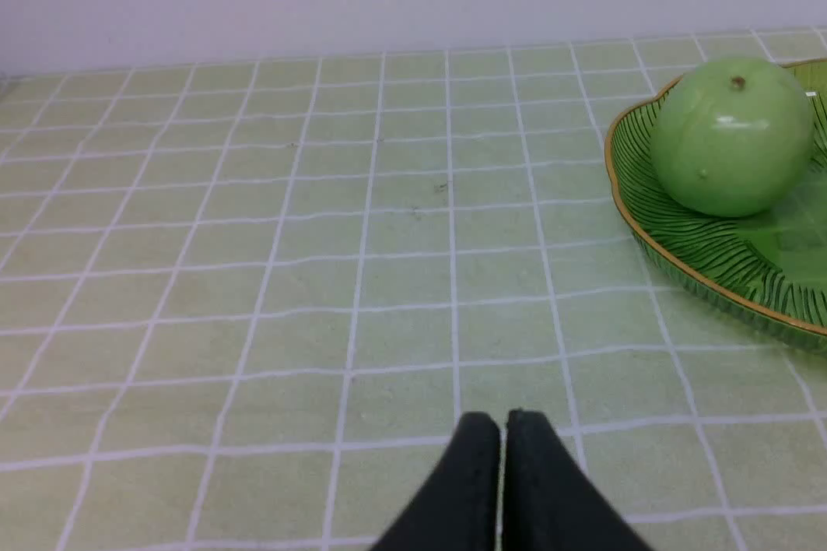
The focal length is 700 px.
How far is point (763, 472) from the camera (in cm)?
26.9
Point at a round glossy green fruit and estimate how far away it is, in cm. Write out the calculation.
Pixel: (729, 140)
Opposite edges: (729, 217), (734, 56)
Span in the image = sqrt((734 - 729)**2 + (217 - 56)**2) = 161 px
Real span ~ 8.1 cm
Depth = focal length * real span / span in the image = 700 * 8.1 / 161 = 35.2 cm
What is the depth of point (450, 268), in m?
0.363
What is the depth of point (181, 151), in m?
0.456
